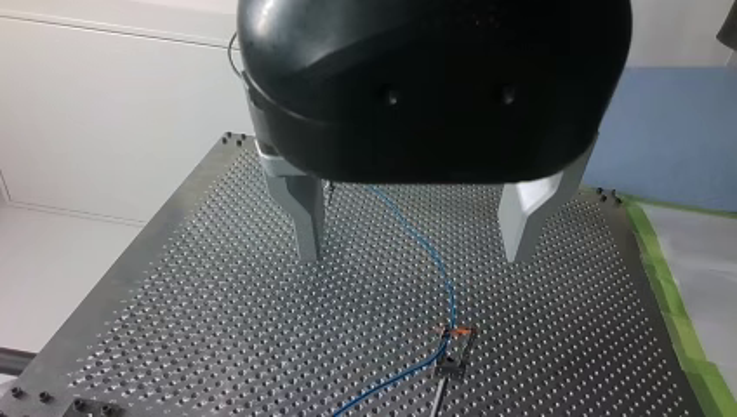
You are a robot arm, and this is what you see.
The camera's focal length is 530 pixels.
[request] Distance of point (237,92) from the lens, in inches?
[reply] 62.3 in
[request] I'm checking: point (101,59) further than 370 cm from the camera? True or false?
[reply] false
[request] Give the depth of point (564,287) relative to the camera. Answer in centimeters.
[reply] 81.0 cm
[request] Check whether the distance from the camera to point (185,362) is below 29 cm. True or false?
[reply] false
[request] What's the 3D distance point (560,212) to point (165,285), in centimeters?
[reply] 69.5 cm
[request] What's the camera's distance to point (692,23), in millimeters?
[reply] 1313 mm
